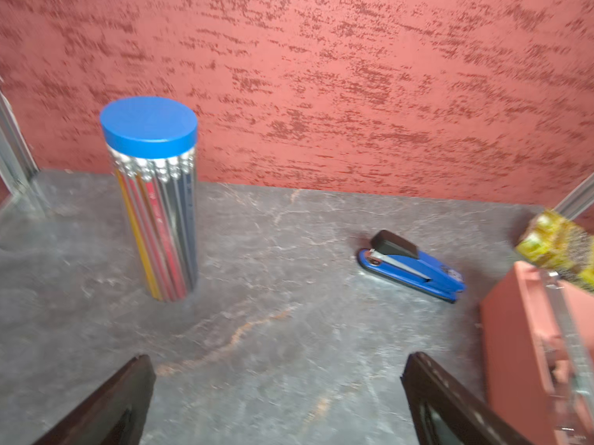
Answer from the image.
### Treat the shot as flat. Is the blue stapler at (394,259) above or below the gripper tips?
Above

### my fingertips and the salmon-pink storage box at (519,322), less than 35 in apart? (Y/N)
Y

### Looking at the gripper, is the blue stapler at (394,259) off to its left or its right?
Right

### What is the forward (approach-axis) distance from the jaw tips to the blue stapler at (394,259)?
10.4 in

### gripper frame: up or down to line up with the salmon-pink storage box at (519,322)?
Down

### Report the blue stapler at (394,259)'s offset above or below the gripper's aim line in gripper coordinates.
5.7 in down

